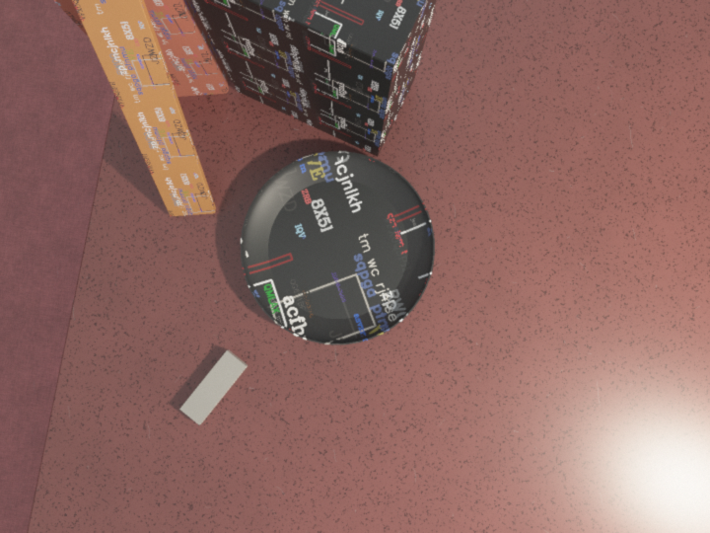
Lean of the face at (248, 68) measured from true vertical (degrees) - 0 deg
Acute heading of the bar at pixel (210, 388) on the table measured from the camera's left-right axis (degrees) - 52 deg
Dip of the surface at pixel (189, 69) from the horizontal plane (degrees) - 90 deg
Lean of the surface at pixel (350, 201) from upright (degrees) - 90 deg
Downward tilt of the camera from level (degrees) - 85 deg
